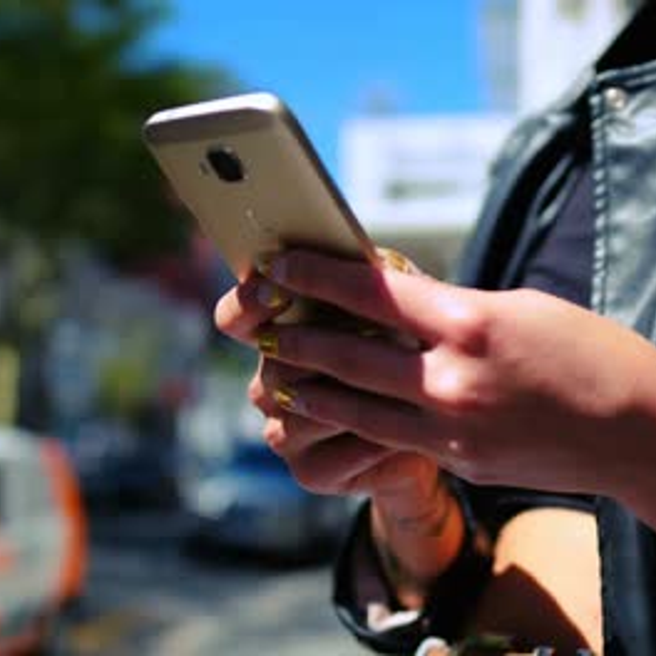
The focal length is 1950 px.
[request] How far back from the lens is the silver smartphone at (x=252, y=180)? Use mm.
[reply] About 690 millimetres.
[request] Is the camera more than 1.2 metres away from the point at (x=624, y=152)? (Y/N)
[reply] N
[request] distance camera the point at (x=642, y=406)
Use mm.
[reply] The depth is 650 millimetres.
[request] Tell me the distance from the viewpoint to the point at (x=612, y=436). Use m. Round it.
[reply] It's 0.65 metres away.
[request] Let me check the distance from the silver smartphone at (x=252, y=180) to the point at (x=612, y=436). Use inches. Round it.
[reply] My estimate is 6 inches.
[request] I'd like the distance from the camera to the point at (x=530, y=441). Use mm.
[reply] Roughly 635 millimetres from the viewpoint.
